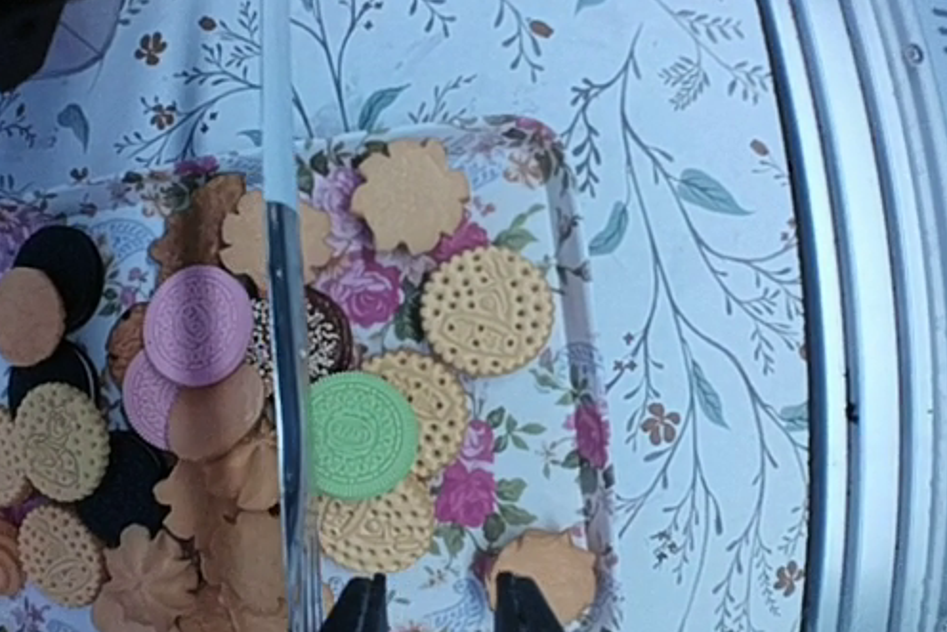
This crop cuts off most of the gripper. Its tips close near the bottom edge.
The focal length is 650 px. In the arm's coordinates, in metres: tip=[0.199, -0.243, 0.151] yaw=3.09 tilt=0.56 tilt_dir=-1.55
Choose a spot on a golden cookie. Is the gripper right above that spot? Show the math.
Golden cookie: at (489, 306)
Spot straight below the gripper: (459, 458)
Gap right in the image ≈ 0.011 m
Gap up in the image ≈ 0.057 m
Image right, in the arm's axes = (cos(yaw), sin(yaw)) = (cos(3.09), sin(3.09)) = (-0.999, 0.052)
Image up, in the arm's axes = (-sin(yaw), cos(yaw)) = (-0.052, -0.999)
Move = gap right × image right + gap up × image up = 0.011 × (-0.999, 0.052) + 0.057 × (-0.052, -0.999) = (-0.014, -0.056) m
Target = tip + move = (0.199, -0.243) + (-0.014, -0.056) = (0.185, -0.299) m
Distance to move = √((-0.014)² + (-0.056)²) = 0.058 m
Lined up (within 0.02 m)? 0.058 ≥ 0.02, so no
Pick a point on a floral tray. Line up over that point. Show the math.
Floral tray: at (531, 468)
Spot straight below the gripper: (459, 458)
Gap right in the image ≈ 0.027 m
Gap up in the image ≈ -0.004 m
Image right, in the arm's axes = (cos(yaw), sin(yaw)) = (cos(3.09), sin(3.09)) = (-0.999, 0.052)
Image up, in the arm's axes = (-sin(yaw), cos(yaw)) = (-0.052, -0.999)
Move = gap right × image right + gap up × image up = 0.027 × (-0.999, 0.052) + (-0.004) × (-0.052, -0.999) = (-0.027, 0.005) m
Target = tip + move = (0.199, -0.243) + (-0.027, 0.005) = (0.172, -0.238) m
Distance to move = √((-0.027)² + 0.005²) = 0.027 m
Lined up to begin with (within 0.02 m)? 0.027 ≥ 0.02, so no
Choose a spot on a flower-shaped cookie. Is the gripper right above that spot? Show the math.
Flower-shaped cookie: at (153, 579)
Spot straight below the gripper: (459, 458)
Gap right in the image ≈ -0.115 m
Gap up in the image ≈ -0.049 m
Image right, in the arm's axes = (cos(yaw), sin(yaw)) = (cos(3.09), sin(3.09)) = (-0.999, 0.052)
Image up, in the arm's axes = (-sin(yaw), cos(yaw)) = (-0.052, -0.999)
Move = gap right × image right + gap up × image up = -0.115 × (-0.999, 0.052) + (-0.049) × (-0.052, -0.999) = (0.117, 0.043) m
Target = tip + move = (0.199, -0.243) + (0.117, 0.043) = (0.316, -0.200) m
Distance to move = √(0.117² + 0.043²) = 0.125 m
Lined up (within 0.02 m)? 0.125 ≥ 0.02, so no
